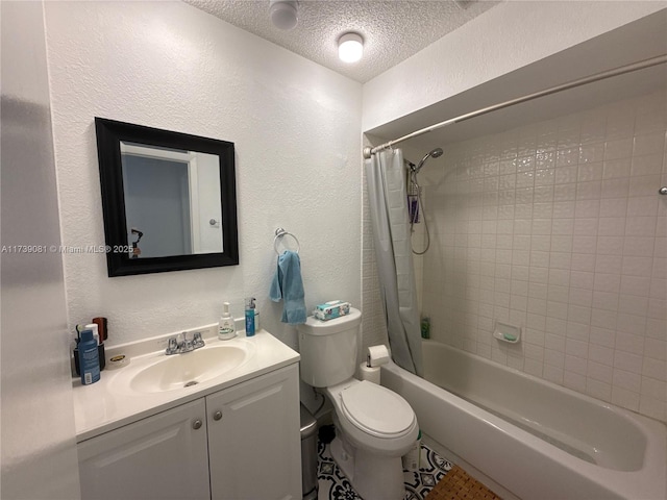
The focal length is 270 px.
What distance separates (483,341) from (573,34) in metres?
1.85

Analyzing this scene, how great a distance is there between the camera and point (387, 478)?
4.31ft

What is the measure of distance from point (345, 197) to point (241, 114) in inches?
30.6

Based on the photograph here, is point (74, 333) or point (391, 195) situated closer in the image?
point (74, 333)

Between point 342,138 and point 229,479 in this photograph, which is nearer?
point 229,479

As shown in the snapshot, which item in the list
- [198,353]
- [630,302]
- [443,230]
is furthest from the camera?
[443,230]

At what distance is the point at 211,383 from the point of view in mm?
979

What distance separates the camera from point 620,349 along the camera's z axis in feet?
4.95

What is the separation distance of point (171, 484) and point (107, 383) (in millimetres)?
415

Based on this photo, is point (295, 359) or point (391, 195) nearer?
point (295, 359)

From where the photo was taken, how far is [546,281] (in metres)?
1.76

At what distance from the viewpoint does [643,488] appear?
1.04m

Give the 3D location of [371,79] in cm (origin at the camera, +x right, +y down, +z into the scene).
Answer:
(25, -112, 180)

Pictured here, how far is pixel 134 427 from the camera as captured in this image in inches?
32.9

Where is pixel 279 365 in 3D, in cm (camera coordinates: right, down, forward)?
(-22, 47, 113)

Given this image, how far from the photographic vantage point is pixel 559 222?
1.71 meters

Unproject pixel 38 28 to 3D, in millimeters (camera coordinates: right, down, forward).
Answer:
(-351, -263, 325)

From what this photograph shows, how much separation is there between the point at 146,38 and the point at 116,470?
62.4 inches

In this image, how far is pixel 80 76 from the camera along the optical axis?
1029mm

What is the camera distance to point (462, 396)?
6.89 ft

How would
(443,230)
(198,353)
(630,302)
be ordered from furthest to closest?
(443,230) → (630,302) → (198,353)

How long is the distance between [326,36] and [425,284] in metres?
1.95

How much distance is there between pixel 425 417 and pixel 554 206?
153 cm
